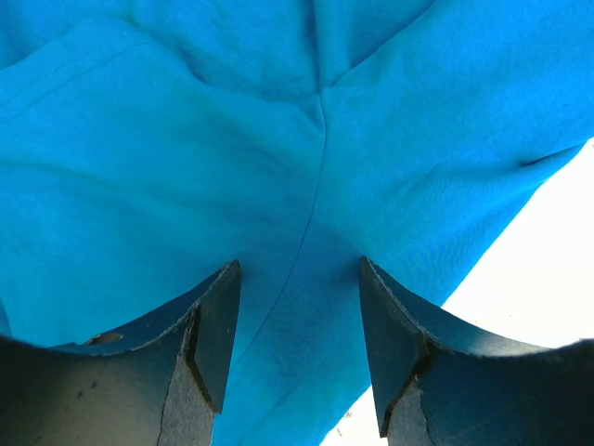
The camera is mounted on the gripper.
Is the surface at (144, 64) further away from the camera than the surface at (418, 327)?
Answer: yes
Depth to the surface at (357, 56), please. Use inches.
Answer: approximately 5.6 inches
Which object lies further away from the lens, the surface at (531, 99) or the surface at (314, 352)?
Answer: the surface at (314, 352)
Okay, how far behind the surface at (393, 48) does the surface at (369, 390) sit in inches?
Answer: approximately 1.9 inches
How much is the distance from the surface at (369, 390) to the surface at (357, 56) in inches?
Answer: approximately 6.1 inches
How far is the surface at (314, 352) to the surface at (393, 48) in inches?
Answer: approximately 5.1 inches
